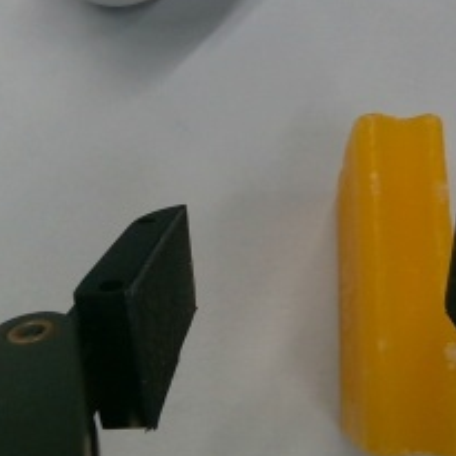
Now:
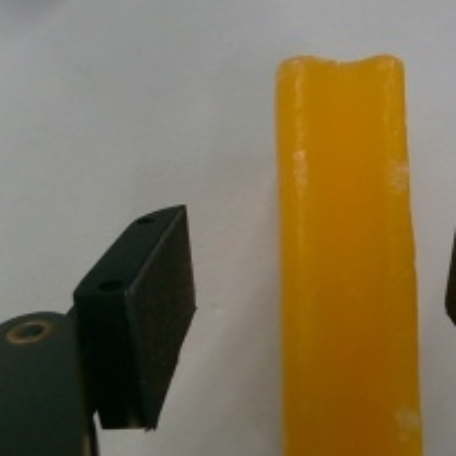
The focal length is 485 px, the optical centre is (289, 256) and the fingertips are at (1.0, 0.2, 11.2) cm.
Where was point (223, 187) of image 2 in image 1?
[289, 216]
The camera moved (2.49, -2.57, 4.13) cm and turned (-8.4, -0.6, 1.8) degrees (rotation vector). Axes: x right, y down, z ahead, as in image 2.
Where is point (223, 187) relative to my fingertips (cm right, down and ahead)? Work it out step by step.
In image 1: (289, 216)
Lens distortion: small
With the camera's turn undone = (289, 216) rotated by (8.4, 0.6, -1.8) degrees = (292, 143)
Shift in x = 292 − 223 = 69 px
Pixels from centre = 292 − 289 = 3 px
Depth = (focal length × move right − pixels from centre × move ahead) / shift = (485 × 2.49 − 3 × 4.13) / 69 = (1207.65 − 12.39) / 69 = 1195.26 / 69 = 17.3 cm
Right of the camera = (x − centre x) × depth / focal length = (223 − 289) × 17.3 / 485 = -2.4 cm
Down from the camera = (y − centre y) × depth / focal length = (187 − 256) × 17.3 / 485 = -2.5 cm
From the fingertips = (right, down, depth) − fingertips = (-2.4, -2.5, 17.3) − (1.0, 0.2, 11.2) = (-3.4, -2.7, 6.1) cm
Is that point where the fingertips would close? no
